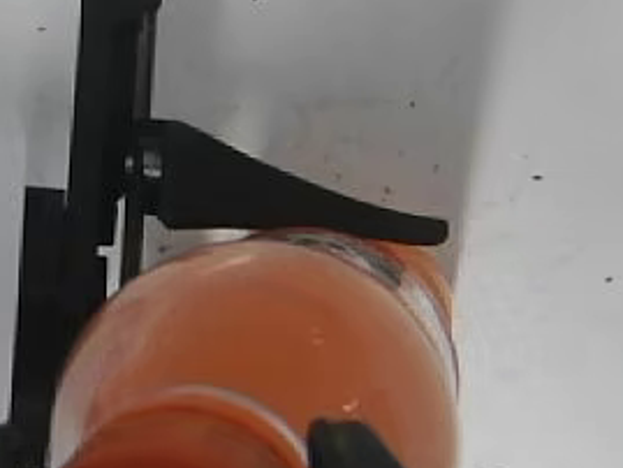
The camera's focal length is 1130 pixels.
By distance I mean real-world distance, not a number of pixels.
line length the point at 19,214 to the point at 242,10: 0.184m
the point at 19,214 distance from lens: 0.174m
the point at 267,297 camera distance: 0.150m
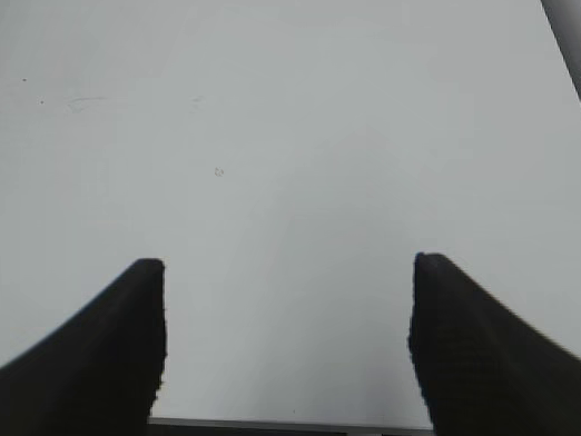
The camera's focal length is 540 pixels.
line length the point at 226,385 to the point at 503,225: 0.224m
the point at 273,420 distance from lens: 0.323m
the point at 503,225 camera distance: 0.397m
